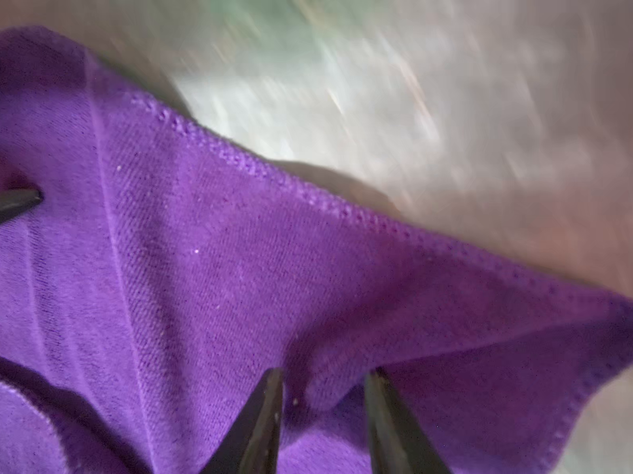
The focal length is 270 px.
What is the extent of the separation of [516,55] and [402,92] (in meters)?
0.033

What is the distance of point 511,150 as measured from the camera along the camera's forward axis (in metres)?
0.080

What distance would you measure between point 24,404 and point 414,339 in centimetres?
18.9

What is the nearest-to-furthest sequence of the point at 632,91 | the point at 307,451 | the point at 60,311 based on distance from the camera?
the point at 632,91 → the point at 307,451 → the point at 60,311

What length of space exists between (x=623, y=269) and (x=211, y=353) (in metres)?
0.140

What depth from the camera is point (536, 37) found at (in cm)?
7.5

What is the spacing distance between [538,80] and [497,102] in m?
0.011

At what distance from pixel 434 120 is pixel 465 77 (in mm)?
14

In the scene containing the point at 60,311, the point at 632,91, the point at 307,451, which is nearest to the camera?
the point at 632,91

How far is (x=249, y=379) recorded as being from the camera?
103 millimetres

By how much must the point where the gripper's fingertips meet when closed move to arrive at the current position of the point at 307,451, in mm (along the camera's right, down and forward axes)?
(-5, 26, 6)

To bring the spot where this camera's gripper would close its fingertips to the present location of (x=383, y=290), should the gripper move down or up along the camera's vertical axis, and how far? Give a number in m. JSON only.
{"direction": "up", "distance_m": 0.033}

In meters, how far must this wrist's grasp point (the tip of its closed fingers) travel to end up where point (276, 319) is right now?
0.027

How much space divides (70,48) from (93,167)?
45 mm

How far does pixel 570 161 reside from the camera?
0.251ft

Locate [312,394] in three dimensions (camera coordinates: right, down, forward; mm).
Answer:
(-1, 51, 93)

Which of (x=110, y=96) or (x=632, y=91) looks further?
(x=110, y=96)

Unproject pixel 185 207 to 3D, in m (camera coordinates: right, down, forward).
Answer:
(-0.050, -0.010, 0.103)

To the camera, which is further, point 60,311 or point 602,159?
point 60,311

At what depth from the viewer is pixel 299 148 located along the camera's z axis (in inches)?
3.70

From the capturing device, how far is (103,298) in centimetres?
11.7

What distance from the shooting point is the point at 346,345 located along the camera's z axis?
0.297 ft

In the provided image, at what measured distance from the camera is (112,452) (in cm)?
13.2

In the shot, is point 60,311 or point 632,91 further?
point 60,311

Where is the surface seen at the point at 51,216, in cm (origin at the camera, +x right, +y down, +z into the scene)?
(-11.8, -0.8, 12.0)

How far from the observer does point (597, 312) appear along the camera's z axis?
0.248ft

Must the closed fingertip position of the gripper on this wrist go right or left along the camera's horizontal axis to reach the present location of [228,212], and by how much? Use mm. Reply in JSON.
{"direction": "left", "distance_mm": 35}
